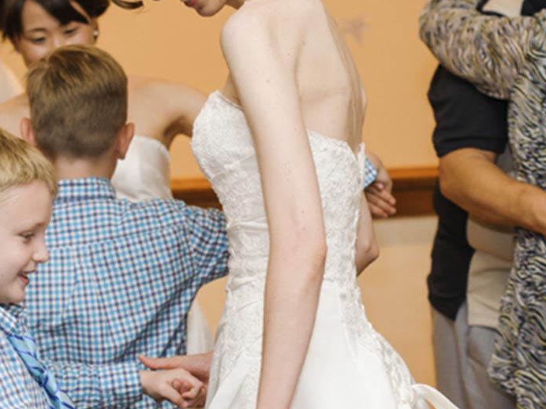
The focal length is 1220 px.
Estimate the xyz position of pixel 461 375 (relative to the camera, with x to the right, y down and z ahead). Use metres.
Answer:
(0.46, 0.42, 2.94)

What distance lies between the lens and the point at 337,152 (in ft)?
5.87

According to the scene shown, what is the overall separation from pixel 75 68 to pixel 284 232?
795 millimetres

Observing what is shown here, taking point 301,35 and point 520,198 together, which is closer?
point 301,35

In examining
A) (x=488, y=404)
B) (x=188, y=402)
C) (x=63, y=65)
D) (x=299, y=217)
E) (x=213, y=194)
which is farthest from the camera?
(x=213, y=194)

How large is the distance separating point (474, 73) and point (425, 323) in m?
1.70

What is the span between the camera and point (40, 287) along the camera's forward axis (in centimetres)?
215

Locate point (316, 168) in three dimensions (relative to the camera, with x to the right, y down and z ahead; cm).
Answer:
(6, -5, 177)

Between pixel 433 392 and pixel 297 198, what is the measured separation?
42 cm

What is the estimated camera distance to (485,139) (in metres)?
2.70

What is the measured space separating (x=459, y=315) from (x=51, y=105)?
1.20m

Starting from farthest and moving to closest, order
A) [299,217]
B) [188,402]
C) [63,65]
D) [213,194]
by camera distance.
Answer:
1. [213,194]
2. [63,65]
3. [188,402]
4. [299,217]

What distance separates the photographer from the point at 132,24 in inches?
153

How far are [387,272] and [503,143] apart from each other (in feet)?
4.73

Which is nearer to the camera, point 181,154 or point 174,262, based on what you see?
point 174,262

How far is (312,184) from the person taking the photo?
5.36 feet

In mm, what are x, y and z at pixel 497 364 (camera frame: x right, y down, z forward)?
(469, 335, 2526)

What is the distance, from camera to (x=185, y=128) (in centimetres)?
287

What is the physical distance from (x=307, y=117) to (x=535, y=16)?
0.87 metres

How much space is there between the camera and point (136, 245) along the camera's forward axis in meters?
2.19

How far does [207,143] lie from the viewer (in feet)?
6.06

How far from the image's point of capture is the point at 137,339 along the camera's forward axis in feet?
7.16

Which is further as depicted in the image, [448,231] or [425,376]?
[425,376]
